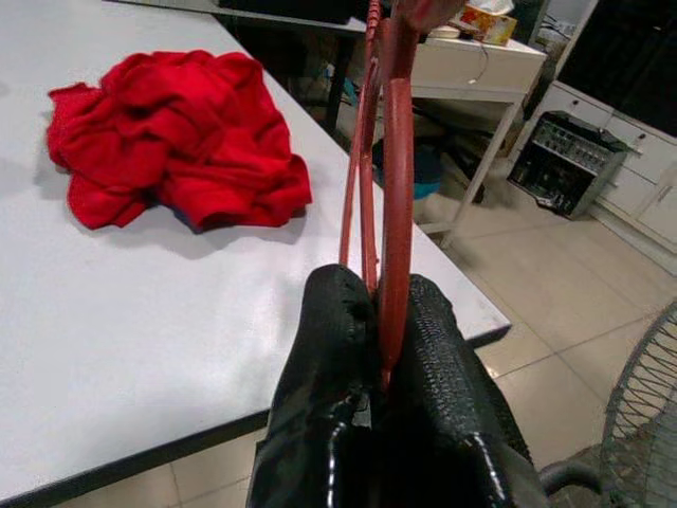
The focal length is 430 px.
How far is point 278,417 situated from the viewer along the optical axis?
0.200 ft

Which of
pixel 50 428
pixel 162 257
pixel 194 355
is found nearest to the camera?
pixel 50 428

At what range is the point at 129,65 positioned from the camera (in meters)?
0.276

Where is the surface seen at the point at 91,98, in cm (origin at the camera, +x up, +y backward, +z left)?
(11.0, -31.0, 17.8)

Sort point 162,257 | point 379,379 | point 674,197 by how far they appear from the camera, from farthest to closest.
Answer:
point 674,197
point 162,257
point 379,379

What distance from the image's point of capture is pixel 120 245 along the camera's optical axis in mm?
259

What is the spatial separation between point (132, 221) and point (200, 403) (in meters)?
0.139

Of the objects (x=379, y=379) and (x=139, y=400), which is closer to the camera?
(x=379, y=379)

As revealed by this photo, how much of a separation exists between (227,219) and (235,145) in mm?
52

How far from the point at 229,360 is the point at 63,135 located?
193mm

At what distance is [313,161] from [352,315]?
0.350 metres

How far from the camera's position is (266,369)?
220 millimetres

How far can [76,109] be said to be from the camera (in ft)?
0.991

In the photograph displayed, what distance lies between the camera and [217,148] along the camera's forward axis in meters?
0.286

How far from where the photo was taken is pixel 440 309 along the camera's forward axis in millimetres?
74

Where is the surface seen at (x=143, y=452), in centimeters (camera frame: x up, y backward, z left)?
(-8.2, -17.5, 7.9)

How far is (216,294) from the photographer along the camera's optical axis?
25.0 cm

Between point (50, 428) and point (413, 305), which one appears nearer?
point (413, 305)

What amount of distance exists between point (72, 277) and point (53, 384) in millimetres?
66

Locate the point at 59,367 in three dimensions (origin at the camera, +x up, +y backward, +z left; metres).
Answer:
(-0.053, -0.193, 0.125)

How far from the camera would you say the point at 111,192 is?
0.877 ft

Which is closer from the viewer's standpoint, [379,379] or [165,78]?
[379,379]

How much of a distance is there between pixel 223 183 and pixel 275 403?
0.783 feet
